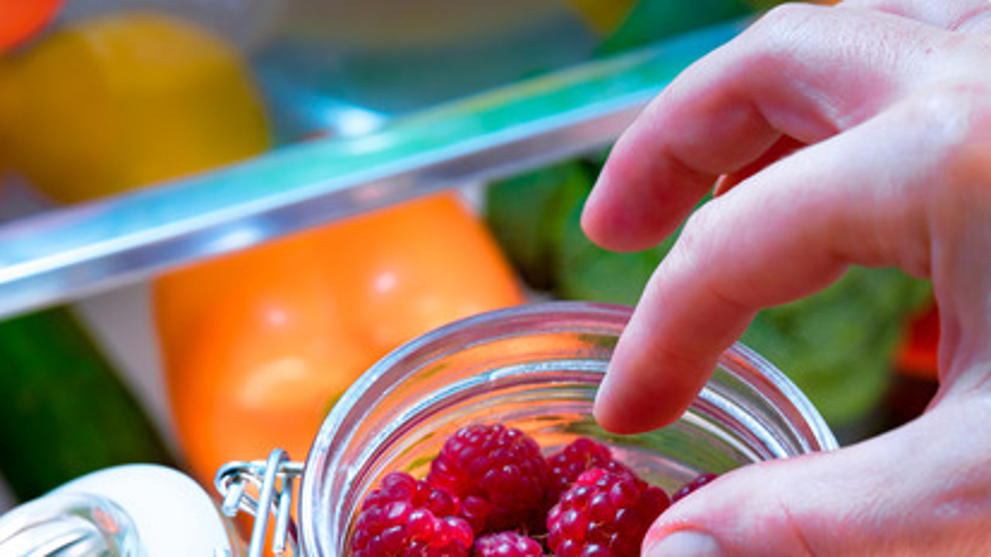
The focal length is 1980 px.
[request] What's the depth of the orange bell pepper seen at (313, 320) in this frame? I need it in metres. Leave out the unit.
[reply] 0.451
